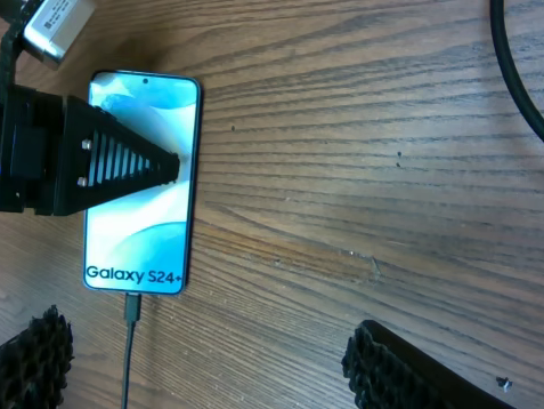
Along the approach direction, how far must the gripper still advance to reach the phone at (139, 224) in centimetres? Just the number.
16
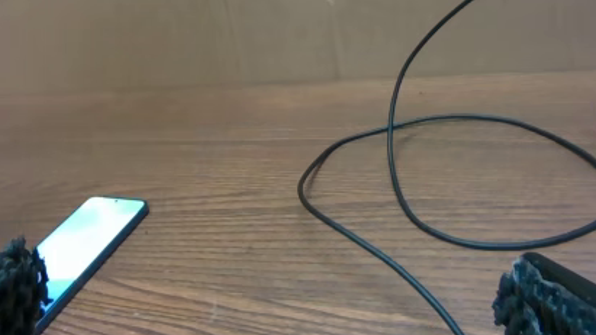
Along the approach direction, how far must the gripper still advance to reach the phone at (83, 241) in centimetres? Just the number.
25
